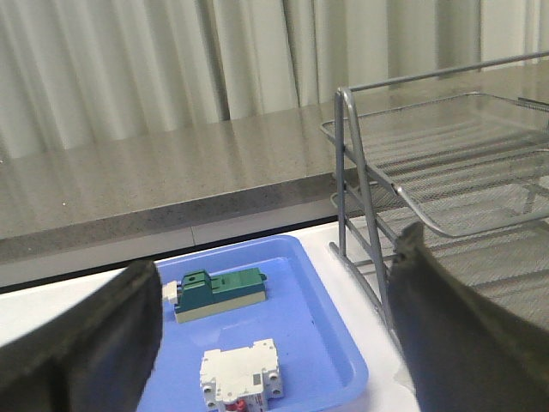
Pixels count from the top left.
- Can you tell how far the surface at [442, 170] is from the camera?
- 501 millimetres.
- From where the camera is, is the surface at [284, 375] the more distant one compared to the green block near [218, 292]? Answer yes or no.
- No.
- At what distance from the camera does the blue tray near [330, 334] appear?
- 457 millimetres.
- Is the surface at [264, 106] located more distant from the camera compared to the white component near [241, 374]? Answer yes or no.
- Yes.
- What's the distance from my viewpoint to the surface at [379, 384]?
- 413 millimetres.
- Depth check: is the surface at [283, 293] in front of the surface at [331, 232] from the camera's point of view? Answer yes or no.
- Yes.
- Is the surface at [54, 255] less than 500 millimetres away from where the picture was taken? Answer yes or no.
- No.
